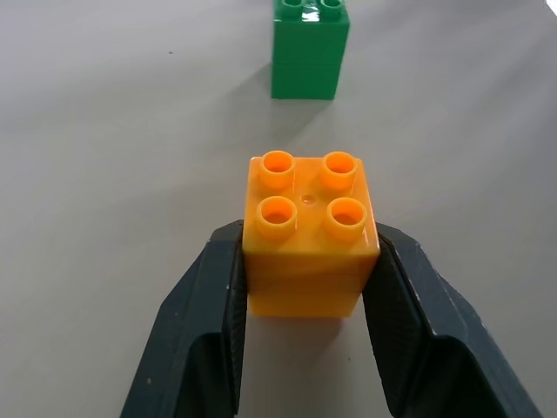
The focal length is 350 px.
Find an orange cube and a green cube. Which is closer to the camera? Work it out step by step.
Orange cube: at (310, 234), depth ≈ 8.0 cm
Green cube: at (310, 48), depth ≈ 15.6 cm
Compare the depths: 8.0 < 15.6
Closer to the camera: orange cube
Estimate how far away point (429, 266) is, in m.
0.07
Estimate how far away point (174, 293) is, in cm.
6.7
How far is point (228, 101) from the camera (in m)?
0.17
